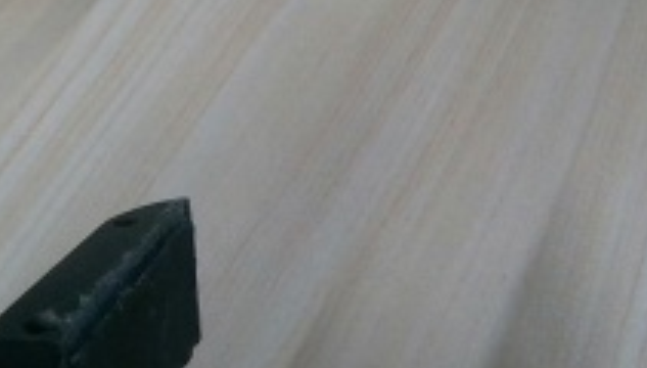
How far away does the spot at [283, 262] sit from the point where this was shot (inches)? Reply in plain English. The spot at [283, 262] has a depth from the camera of 5.6in.
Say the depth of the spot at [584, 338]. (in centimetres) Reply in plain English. The spot at [584, 338] is at a depth of 13.0cm.
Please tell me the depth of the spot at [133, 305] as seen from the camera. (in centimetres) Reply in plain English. The spot at [133, 305] has a depth from the camera of 7.5cm.
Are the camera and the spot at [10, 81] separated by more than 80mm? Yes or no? Yes
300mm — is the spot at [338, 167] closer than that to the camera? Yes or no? Yes
